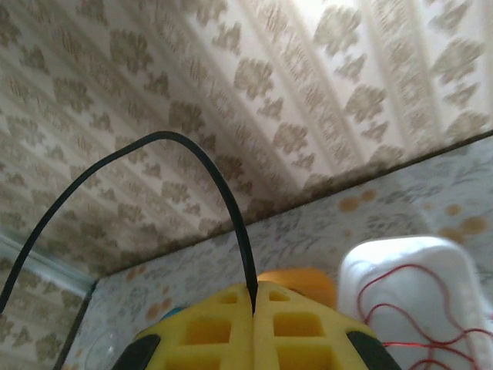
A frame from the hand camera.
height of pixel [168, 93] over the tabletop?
about 34.4cm
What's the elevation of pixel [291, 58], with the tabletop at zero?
about 29.0cm
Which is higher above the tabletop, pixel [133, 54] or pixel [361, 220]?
pixel [133, 54]
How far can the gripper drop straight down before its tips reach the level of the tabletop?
about 39.1cm
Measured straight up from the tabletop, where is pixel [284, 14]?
about 35.2cm
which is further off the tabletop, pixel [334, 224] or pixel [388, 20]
pixel [388, 20]
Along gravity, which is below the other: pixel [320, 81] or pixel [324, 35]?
pixel [320, 81]
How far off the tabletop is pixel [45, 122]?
about 42.0cm
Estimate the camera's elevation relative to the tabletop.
about 46.8cm
